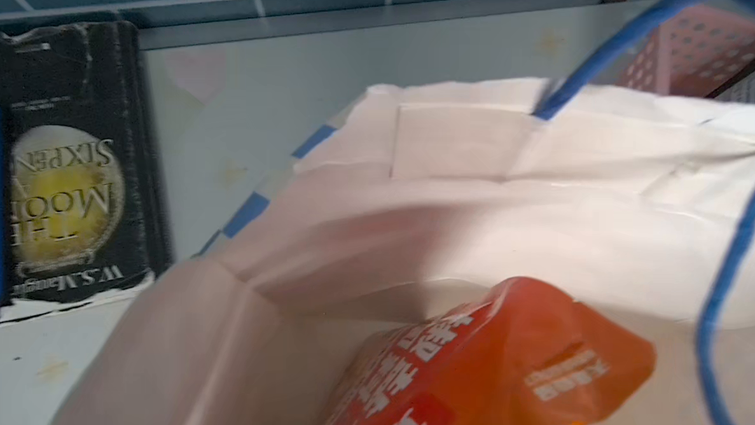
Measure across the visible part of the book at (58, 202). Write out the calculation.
True size: about 22.0 cm
Edge pixels: (29, 31), (76, 307)
Apparent size = sqrt((76 - 29)^2 + (307 - 31)^2) = 280 px
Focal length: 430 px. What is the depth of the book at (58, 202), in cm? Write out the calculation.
Depth = focal length * true size / apparent size = 430 * 22.0 / 280 = 33.8 cm
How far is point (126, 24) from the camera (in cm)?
36.2
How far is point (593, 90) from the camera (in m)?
0.109
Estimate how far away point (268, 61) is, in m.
0.389
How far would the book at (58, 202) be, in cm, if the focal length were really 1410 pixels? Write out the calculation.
Depth = focal length * true size / apparent size = 1410 * 22.0 / 280 = 110.8 cm
